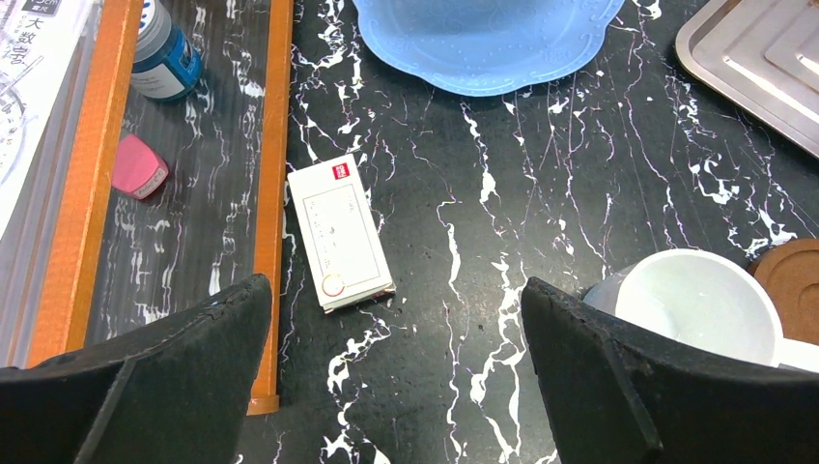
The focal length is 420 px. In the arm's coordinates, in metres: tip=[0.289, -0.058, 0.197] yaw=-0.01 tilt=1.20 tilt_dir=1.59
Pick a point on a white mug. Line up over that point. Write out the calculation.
White mug: pixel (687, 295)
Going straight down, the gripper lands at: (411, 333)
Offset right in the image ≈ 0.175 m
Offset up in the image ≈ 0.017 m
Image right, in the arm's axes = (cos(yaw), sin(yaw)) = (cos(-0.01), sin(-0.01)) = (1.000, -0.010)
Image up, in the arm's axes = (-sin(yaw), cos(yaw)) = (0.010, 1.000)
Move = offset right · image right + offset up · image up = 0.175 · (1.000, -0.010) + 0.017 · (0.010, 1.000) = (0.175, 0.015) m
New position = tip + move = (0.289, -0.058) + (0.175, 0.015) = (0.464, -0.043) m
Length of the move = √(0.175² + 0.015²) = 0.176 m
Lined up before the move (within 0.02 m)? 0.176 ≥ 0.02, so no
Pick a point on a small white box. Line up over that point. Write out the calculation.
Small white box: pixel (342, 244)
Going straight down, the gripper lands at: (411, 333)
Offset right in the image ≈ -0.050 m
Offset up in the image ≈ 0.062 m
Image right, in the arm's axes = (cos(yaw), sin(yaw)) = (cos(-0.01), sin(-0.01)) = (1.000, -0.010)
Image up, in the arm's axes = (-sin(yaw), cos(yaw)) = (0.010, 1.000)
Move = offset right · image right + offset up · image up = -0.050 · (1.000, -0.010) + 0.062 · (0.010, 1.000) = (-0.049, 0.062) m
New position = tip + move = (0.289, -0.058) + (-0.049, 0.062) = (0.240, 0.004) m
Length of the move = √((-0.049)² + 0.062²) = 0.079 m
Lined up before the move (within 0.02 m)? 0.079 ≥ 0.02, so no
